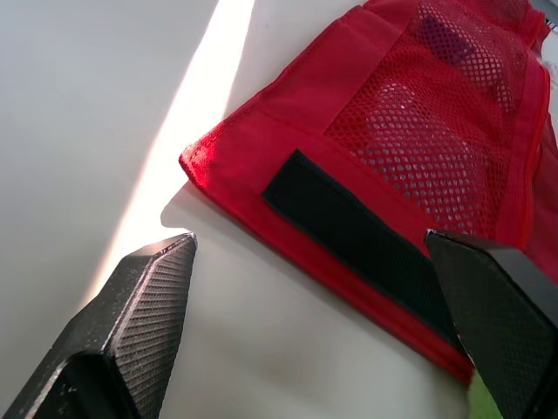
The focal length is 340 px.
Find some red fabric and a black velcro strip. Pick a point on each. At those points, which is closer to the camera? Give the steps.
Red fabric: at (410, 100), depth: about 16.1 cm
Black velcro strip: at (301, 192), depth: about 11.5 cm
Compare the depths: 11.5 < 16.1
Closer: black velcro strip
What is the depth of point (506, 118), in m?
0.195
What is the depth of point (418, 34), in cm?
19.5
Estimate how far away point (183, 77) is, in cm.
12.7
